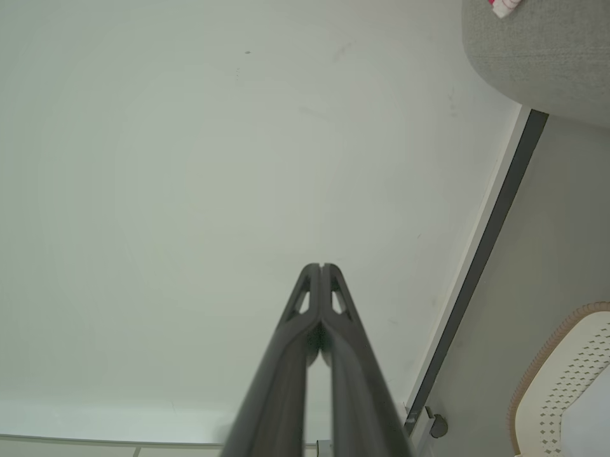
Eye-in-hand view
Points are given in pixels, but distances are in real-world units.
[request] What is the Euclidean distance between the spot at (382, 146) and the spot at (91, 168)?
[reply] Approximately 23.1 in
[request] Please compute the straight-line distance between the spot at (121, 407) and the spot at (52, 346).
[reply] Approximately 12.4 in
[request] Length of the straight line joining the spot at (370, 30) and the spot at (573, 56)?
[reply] Approximately 16.2 in
